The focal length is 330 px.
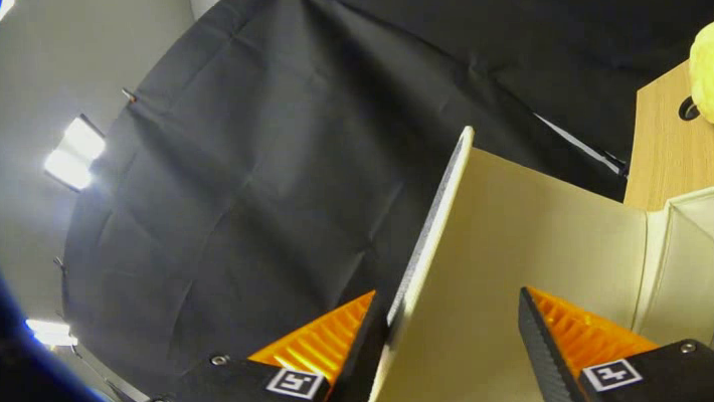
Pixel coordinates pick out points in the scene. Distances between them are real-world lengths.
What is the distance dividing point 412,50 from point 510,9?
306 mm

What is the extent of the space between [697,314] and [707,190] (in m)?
0.120

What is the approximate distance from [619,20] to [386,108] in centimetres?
63.2

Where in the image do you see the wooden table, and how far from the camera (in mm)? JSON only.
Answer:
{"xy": [681, 153], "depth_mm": 321}

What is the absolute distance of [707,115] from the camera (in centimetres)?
22.2

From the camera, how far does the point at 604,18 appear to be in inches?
17.23

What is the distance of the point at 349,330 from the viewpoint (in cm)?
11.6

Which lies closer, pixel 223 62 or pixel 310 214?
pixel 310 214

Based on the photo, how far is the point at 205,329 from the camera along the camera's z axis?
843mm

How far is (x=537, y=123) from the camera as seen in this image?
2.505 feet

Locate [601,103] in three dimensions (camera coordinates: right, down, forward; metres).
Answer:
(0.629, -0.284, 0.649)

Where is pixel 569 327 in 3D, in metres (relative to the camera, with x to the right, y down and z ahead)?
(0.073, 0.058, 0.096)

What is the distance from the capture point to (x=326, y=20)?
924 mm

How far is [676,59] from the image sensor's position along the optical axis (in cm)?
38.3

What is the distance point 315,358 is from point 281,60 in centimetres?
104.3

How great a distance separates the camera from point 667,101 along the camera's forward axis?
382 millimetres

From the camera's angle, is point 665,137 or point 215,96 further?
point 215,96
